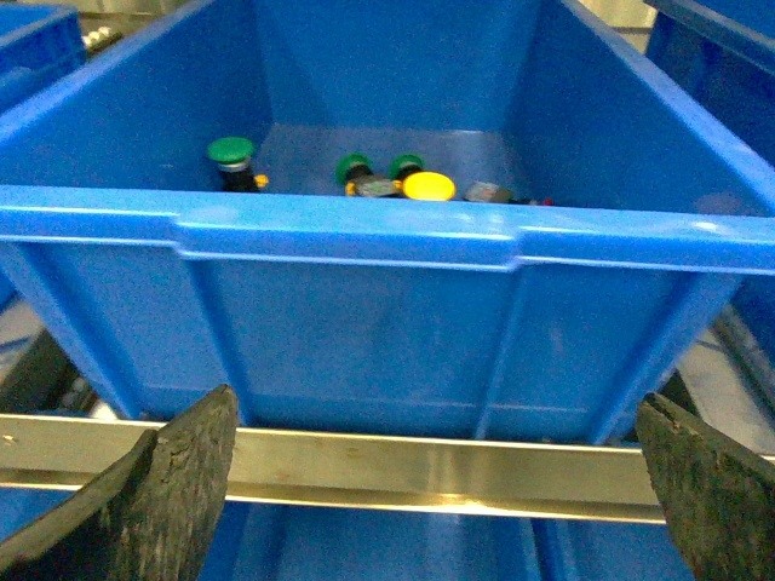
is the yellow button seen at (430, 185) left of the jaws

No.

How far must you still advance to be level with the yellow button seen at (430, 185)? Round it.

Around 36 centimeters forward.

